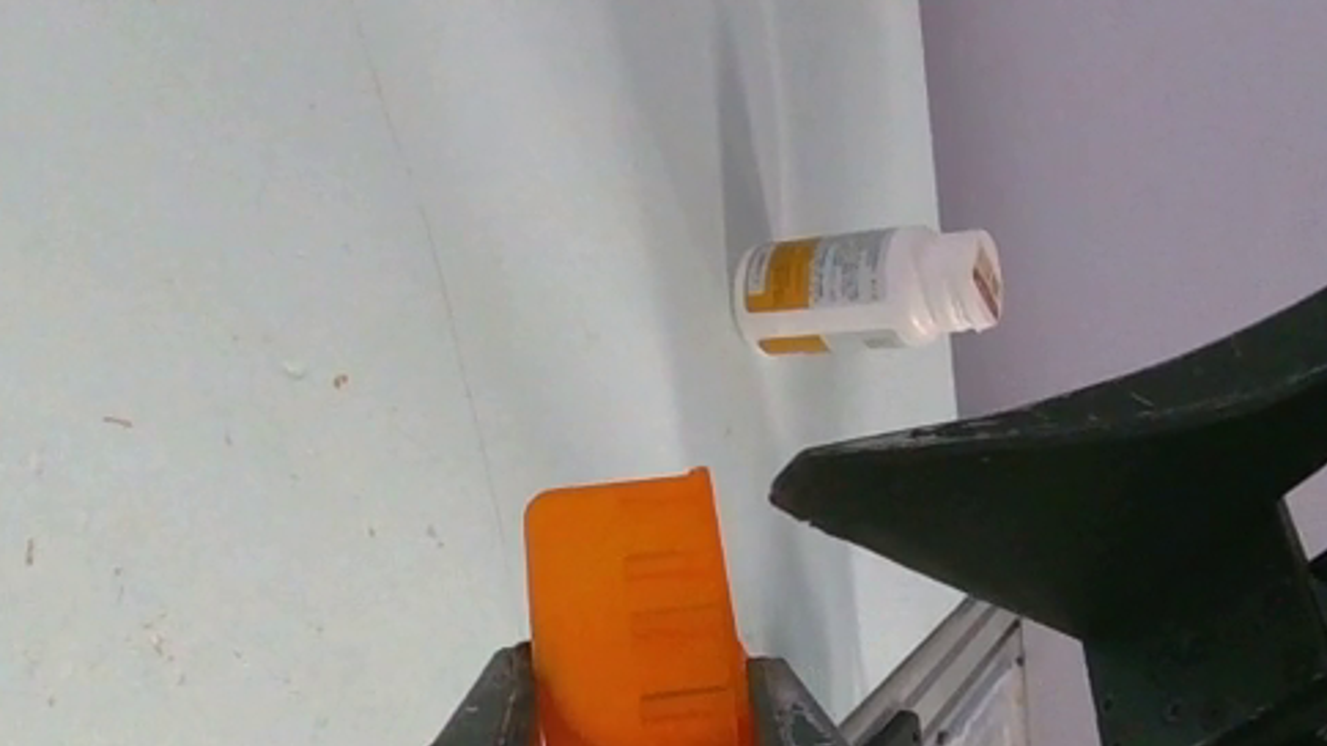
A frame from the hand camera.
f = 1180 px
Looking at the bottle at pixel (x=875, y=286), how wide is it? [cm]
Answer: 4.6 cm
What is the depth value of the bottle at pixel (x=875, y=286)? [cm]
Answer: 47.9 cm
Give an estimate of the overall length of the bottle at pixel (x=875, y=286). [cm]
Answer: 11.0 cm
